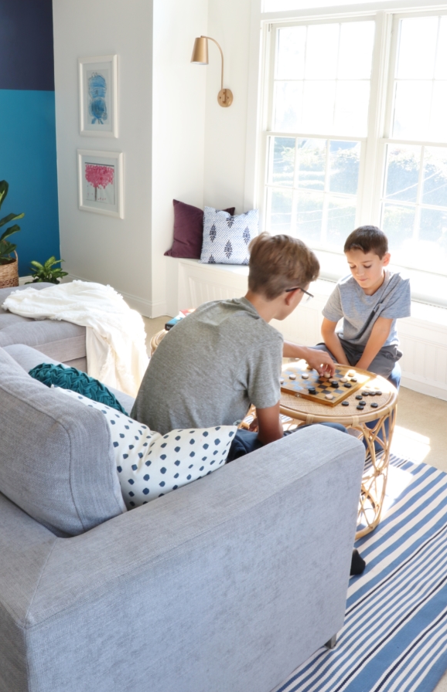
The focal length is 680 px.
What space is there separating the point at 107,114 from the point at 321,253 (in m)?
2.00

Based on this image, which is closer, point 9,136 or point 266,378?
point 266,378

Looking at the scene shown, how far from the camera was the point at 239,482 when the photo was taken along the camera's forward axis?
159cm

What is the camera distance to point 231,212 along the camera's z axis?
16.5 ft

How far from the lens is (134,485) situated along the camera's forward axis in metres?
1.58

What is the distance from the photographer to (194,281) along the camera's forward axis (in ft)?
16.6

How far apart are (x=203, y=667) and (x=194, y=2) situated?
4.59m

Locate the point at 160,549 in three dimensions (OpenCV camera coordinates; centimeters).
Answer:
(-12, 40, 135)

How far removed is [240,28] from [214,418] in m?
3.79

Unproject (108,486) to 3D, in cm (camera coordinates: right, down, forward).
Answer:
(-24, 30, 144)

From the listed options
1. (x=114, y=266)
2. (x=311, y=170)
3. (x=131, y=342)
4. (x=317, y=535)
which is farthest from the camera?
(x=114, y=266)

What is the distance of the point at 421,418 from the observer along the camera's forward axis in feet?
11.8

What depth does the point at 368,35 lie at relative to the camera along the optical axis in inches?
163

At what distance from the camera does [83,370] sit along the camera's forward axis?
355 centimetres

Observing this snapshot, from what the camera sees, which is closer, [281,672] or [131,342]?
[281,672]

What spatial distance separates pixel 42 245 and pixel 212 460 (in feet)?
15.8

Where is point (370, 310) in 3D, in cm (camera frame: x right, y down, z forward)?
(65, -16, 300)

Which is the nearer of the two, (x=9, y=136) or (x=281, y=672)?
(x=281, y=672)

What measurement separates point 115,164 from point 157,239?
2.26ft

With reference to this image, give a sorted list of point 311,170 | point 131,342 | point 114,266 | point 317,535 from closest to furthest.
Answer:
1. point 317,535
2. point 131,342
3. point 311,170
4. point 114,266

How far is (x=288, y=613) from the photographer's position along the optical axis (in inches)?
68.5

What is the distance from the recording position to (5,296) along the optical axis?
393 cm

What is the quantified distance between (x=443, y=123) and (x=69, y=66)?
3134mm
